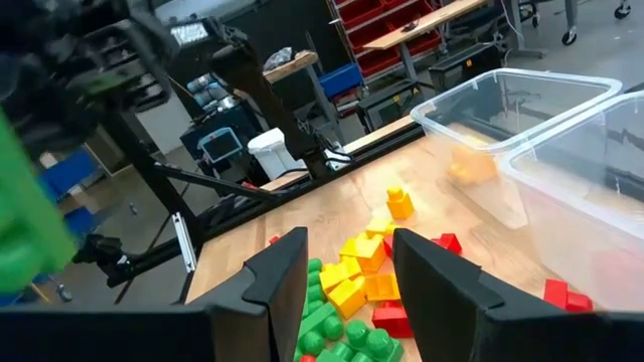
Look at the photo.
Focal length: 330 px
Coming at the yellow-orange block at (x=380, y=285) from the side nearest the gripper: is that from the right or left in the image?
a: right b: left
-> b
Calling sorted(objects, key=lambda o: o.y) on pixel coordinates with y pointing down, which is first, the green block at (x=372, y=342) or the yellow-orange block at (x=380, y=285)?
a: the green block b: the yellow-orange block
-> b
